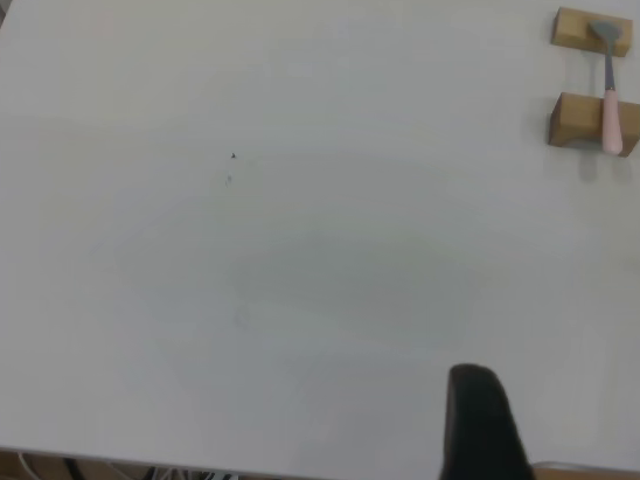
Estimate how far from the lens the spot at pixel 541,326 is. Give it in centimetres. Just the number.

49.1

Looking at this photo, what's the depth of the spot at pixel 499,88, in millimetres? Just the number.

579

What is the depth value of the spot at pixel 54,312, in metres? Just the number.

0.501

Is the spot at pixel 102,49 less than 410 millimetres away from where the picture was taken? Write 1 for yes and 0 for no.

0

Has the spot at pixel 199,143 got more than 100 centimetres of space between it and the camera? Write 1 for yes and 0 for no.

0

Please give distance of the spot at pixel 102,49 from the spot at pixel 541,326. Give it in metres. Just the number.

0.411

